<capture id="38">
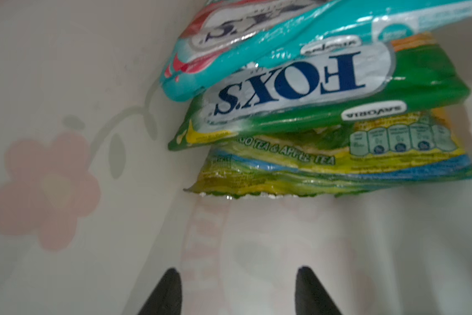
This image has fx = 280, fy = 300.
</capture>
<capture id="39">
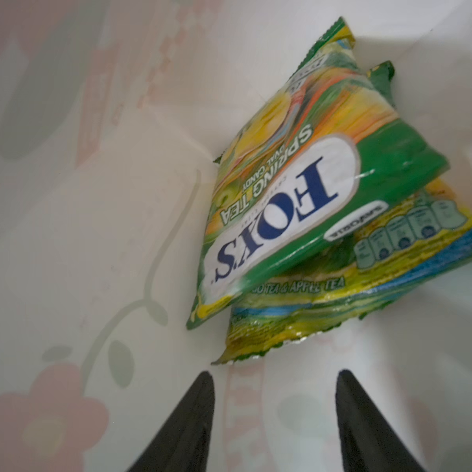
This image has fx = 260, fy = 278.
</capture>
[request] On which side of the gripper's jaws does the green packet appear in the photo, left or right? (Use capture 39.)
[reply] right
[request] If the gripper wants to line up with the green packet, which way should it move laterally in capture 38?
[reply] right
